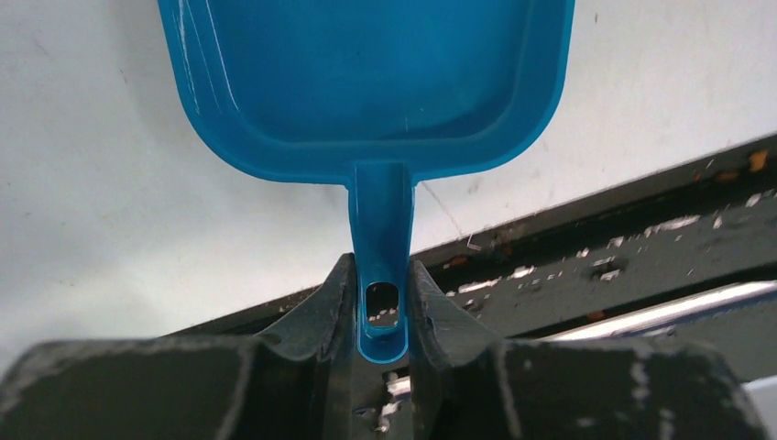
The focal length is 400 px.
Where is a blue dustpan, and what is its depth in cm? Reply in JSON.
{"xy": [373, 95], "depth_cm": 13.8}
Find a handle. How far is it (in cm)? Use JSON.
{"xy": [381, 192], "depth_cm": 12.7}
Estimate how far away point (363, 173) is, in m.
0.126
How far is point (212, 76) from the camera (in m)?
0.132
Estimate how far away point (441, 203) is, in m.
0.184
